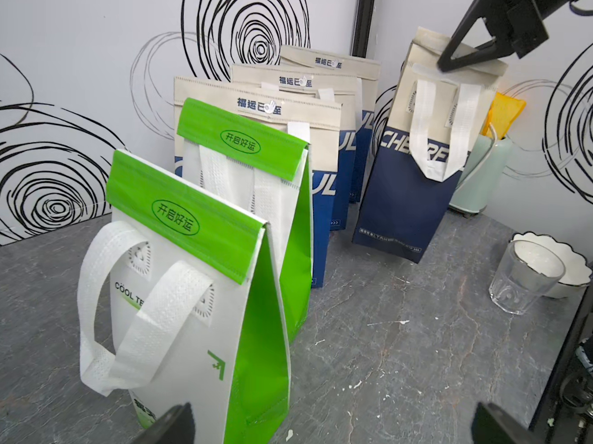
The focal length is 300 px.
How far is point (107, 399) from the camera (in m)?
0.333
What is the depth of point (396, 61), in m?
0.817
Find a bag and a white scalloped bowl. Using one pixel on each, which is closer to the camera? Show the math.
Bag: at (183, 250), depth ≈ 17.2 cm
White scalloped bowl: at (575, 280), depth ≈ 51.4 cm
Compare the depths: 17.2 < 51.4
Answer: bag
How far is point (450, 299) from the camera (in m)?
0.504
